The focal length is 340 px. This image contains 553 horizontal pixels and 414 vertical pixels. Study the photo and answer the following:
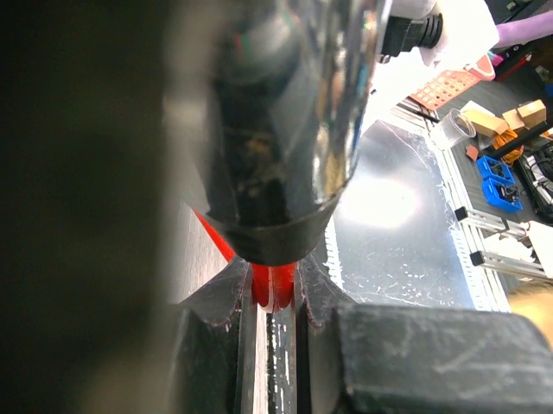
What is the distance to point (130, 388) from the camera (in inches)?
1.18

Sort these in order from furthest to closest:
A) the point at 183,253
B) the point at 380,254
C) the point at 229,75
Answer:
1. the point at 380,254
2. the point at 183,253
3. the point at 229,75

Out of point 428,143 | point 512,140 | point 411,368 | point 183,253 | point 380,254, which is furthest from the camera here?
point 512,140

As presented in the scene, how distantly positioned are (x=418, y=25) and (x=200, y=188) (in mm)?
85

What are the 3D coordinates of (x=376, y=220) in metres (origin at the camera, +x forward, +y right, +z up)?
(0.662, 0.194, -0.023)

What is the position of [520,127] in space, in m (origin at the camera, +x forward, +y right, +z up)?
(3.293, 2.397, 0.802)

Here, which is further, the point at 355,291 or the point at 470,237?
the point at 470,237

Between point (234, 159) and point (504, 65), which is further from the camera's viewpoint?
point (504, 65)

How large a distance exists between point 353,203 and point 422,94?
0.532 metres

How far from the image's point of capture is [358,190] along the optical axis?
0.678m

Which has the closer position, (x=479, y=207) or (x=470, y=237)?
(x=470, y=237)

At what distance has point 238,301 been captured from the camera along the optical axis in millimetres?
82

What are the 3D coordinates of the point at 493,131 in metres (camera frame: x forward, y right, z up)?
(3.170, 2.052, 0.731)

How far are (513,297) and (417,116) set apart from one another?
537 mm

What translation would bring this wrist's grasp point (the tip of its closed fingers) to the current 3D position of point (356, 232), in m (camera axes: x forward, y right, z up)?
(0.469, 0.148, -0.026)

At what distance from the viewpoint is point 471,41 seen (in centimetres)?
10.8

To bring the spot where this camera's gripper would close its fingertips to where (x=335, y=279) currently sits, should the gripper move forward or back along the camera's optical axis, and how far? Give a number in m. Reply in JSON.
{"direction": "forward", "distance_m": 0.394}

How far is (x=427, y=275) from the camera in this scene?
65.7cm

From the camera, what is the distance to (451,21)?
4.13 inches

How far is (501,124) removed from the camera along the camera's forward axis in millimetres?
3317

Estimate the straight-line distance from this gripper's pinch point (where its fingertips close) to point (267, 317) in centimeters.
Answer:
33.7

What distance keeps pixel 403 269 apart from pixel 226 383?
0.627 m

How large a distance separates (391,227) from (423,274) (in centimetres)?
10.9

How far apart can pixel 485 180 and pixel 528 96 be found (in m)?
2.362

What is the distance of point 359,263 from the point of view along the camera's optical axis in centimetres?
58.6

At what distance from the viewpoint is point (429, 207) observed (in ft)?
2.536

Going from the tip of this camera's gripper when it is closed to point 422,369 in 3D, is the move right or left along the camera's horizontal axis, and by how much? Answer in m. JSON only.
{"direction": "right", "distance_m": 0.016}
